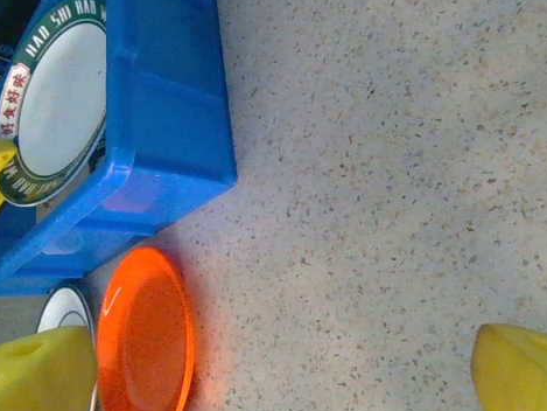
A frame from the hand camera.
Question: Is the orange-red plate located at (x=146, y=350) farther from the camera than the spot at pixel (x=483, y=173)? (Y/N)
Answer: Y

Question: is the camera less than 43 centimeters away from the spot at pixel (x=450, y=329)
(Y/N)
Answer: Y

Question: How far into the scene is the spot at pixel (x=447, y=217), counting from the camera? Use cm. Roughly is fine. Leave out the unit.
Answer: 20

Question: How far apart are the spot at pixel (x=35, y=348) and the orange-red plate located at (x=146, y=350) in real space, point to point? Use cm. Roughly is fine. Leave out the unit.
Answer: 32

